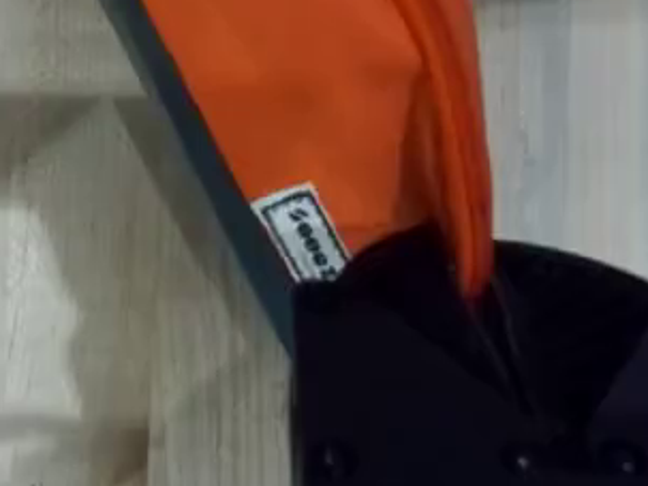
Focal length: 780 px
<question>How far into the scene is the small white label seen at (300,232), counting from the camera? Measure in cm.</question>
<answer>Approx. 20.3 centimeters.</answer>
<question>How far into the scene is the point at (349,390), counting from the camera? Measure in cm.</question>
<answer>Approx. 14.2 centimeters.</answer>
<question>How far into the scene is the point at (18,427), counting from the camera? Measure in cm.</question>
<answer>Approx. 23.9 centimeters.</answer>
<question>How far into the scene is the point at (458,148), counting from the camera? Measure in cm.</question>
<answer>Approx. 17.9 centimeters.</answer>
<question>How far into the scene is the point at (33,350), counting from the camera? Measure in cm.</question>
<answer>Approx. 24.0 centimeters.</answer>
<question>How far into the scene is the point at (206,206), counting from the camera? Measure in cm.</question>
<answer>Approx. 26.0 centimeters.</answer>
